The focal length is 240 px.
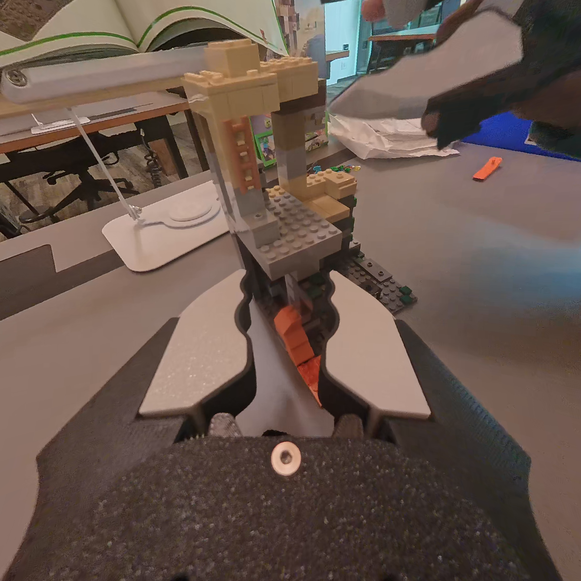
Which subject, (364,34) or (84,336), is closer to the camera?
(84,336)

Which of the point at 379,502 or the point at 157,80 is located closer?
the point at 379,502

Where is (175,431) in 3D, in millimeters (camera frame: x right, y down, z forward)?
(-27, 33, 56)

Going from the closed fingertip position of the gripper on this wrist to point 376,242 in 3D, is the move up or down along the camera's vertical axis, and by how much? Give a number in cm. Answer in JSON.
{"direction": "up", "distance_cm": 4.7}

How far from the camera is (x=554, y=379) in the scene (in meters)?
0.168

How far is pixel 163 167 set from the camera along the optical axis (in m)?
2.316

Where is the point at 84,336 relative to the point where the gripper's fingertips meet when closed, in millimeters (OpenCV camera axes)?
(-192, 52, 85)

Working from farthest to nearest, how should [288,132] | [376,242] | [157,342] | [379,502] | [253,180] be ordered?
[376,242], [288,132], [253,180], [157,342], [379,502]

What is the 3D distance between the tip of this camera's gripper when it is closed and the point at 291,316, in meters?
0.036

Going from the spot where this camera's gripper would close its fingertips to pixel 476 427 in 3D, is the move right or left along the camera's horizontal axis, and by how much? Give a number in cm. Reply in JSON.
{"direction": "right", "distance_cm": 4.6}

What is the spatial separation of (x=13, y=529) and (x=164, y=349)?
0.175m

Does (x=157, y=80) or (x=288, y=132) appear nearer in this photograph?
(x=288, y=132)

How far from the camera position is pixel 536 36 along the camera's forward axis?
113mm

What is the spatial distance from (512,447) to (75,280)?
16.49 inches

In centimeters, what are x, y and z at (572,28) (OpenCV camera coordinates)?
(12.5, -11.7, 10.8)

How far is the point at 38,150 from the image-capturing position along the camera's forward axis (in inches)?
49.46

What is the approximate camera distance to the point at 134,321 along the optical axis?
23.6 cm

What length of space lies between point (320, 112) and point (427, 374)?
160 mm

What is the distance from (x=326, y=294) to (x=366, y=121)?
1.681 ft

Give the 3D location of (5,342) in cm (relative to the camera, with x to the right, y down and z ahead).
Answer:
(-27.0, 4.9, 23.0)

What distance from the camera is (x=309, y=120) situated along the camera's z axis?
0.502ft

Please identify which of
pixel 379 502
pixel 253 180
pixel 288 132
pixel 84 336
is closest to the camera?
pixel 379 502

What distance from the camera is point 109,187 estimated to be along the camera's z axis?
6.148ft

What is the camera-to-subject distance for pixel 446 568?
3.7cm

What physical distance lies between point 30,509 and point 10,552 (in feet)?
0.056

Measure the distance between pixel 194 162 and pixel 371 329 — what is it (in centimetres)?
291.1

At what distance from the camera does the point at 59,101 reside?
21.5 cm
